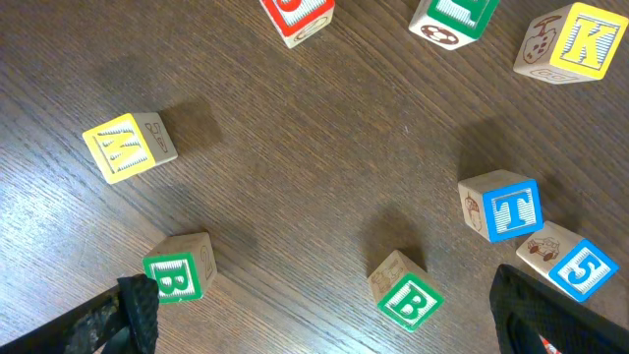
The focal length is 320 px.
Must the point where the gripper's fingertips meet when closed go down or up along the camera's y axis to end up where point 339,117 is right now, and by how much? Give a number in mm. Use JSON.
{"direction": "up", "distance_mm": 70}

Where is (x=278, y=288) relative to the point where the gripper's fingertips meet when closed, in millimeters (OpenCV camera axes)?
(-24, 42, 123)

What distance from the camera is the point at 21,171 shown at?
20.1 centimetres

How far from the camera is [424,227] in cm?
20.9

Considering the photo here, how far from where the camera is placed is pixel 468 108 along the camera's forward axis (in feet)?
0.638

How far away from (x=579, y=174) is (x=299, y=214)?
182mm

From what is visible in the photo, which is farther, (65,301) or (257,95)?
(65,301)

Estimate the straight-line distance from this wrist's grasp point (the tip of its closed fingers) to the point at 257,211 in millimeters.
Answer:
118

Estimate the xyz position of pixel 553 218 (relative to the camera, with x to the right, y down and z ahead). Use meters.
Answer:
(0.158, 0.027, 0.208)

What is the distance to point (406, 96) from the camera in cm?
19.3

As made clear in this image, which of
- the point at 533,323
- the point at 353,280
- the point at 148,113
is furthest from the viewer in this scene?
the point at 353,280

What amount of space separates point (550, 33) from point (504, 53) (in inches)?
1.05

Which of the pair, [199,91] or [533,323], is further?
[199,91]

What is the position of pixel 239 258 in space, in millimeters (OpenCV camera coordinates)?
(-50, 54, 214)

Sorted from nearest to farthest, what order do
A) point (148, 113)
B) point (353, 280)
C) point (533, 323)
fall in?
point (533, 323) < point (148, 113) < point (353, 280)

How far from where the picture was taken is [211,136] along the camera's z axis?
0.648 ft

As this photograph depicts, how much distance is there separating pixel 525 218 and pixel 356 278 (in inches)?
4.25

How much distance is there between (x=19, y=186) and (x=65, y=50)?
93 millimetres

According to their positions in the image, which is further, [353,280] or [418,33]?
[353,280]

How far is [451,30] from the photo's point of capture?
0.520ft

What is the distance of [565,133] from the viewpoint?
0.647ft

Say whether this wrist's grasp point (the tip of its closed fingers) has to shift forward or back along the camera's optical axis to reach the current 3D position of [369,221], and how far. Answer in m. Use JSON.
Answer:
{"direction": "forward", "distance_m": 0.113}

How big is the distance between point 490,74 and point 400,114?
0.192ft

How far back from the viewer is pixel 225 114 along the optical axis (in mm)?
195

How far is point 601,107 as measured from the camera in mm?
194

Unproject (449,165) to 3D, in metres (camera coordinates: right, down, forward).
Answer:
(0.085, -0.008, 0.201)

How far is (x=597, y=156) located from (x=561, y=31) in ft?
0.305
